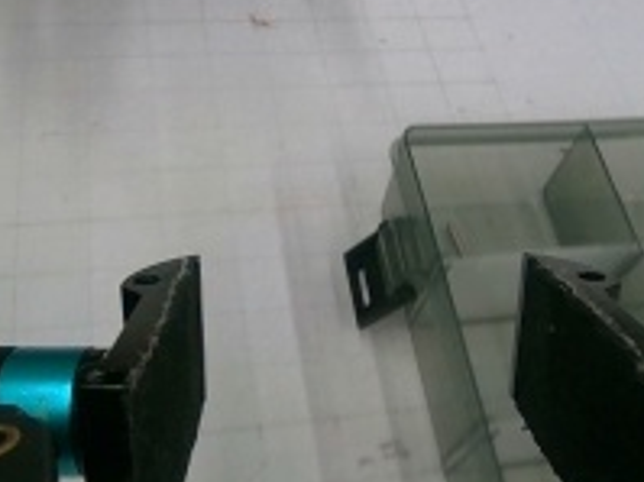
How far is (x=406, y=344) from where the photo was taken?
0.756 feet

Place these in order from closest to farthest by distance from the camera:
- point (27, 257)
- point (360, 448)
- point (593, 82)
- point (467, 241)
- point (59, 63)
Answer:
point (360, 448)
point (27, 257)
point (467, 241)
point (59, 63)
point (593, 82)

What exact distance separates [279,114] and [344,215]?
2.06 inches

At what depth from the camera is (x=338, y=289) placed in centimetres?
23.8

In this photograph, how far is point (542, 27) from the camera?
33.0 centimetres

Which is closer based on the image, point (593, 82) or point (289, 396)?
point (289, 396)

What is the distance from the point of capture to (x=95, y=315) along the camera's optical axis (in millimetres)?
221

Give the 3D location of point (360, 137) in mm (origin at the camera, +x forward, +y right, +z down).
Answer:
(278, 15, -40)

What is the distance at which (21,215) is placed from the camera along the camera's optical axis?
0.237 m

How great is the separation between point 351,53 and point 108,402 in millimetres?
256

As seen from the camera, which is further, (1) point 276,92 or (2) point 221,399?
(1) point 276,92

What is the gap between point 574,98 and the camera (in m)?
0.307

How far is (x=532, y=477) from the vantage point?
21.2 centimetres

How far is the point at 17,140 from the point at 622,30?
27.0 cm

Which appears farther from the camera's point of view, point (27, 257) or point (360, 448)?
point (27, 257)

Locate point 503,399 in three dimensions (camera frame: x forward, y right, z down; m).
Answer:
(0.224, 0.057, 0.051)

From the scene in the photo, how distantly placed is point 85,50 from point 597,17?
0.231m

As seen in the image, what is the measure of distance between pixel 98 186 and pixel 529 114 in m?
0.175

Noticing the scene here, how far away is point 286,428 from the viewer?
8.22 inches

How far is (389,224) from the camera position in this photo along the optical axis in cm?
21.8

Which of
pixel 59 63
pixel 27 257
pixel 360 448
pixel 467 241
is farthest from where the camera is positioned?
pixel 59 63

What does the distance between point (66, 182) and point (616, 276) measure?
0.186m

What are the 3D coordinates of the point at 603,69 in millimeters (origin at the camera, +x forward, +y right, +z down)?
(320, 123, -75)
